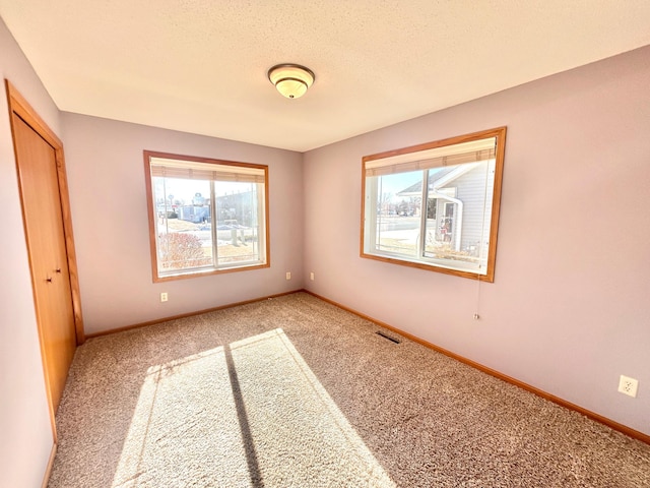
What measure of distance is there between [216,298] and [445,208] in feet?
10.0

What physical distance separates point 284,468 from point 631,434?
214cm

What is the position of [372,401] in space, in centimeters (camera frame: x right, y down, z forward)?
(35, 116, 198)

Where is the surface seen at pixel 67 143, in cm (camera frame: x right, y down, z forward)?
(-250, -97, 260)

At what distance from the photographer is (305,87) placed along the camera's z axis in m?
1.90

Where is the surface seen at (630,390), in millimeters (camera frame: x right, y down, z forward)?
(1909, 918, 1679)

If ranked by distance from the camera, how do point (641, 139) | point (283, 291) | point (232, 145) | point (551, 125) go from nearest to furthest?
point (641, 139)
point (551, 125)
point (232, 145)
point (283, 291)

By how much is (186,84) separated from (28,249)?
1.47 m

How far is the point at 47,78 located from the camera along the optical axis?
1.93 metres

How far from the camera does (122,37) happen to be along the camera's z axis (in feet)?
4.85

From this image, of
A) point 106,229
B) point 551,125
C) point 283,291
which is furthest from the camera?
point 283,291

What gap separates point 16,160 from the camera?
1.44 m

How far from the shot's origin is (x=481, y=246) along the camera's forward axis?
2.37 metres

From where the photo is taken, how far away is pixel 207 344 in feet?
9.10

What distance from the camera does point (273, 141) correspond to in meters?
3.66

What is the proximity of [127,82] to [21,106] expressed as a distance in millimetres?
664

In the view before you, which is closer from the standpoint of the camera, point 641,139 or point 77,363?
point 641,139

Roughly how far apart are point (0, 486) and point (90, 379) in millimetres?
1451

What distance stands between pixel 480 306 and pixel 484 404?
761 millimetres

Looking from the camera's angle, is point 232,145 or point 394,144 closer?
point 394,144

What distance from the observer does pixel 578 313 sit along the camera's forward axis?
1.84m

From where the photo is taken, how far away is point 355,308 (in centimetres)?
361

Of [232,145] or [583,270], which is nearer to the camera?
[583,270]
